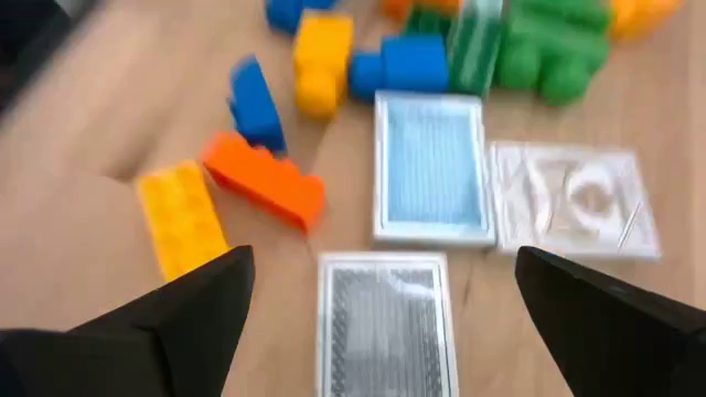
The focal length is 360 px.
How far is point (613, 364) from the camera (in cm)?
7.2
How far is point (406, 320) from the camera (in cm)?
19.0
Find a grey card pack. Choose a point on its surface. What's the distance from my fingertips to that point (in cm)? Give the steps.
Where the fingertips would meet: at (389, 261), depth ≈ 10.9 cm
Grey card pack: at (383, 321), depth ≈ 18.9 cm
Ahead = object depth - fingertip depth = 18.9 - 10.9 = 8.0 cm
Right of the fingertips ≈ 0.4 cm
Down from the fingertips ≈ 4.6 cm
Distance = √(ahead² + right² + down²) = √(8.0² + 0.4² + 4.6²) = 9.2 cm
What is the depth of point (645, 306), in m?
0.07
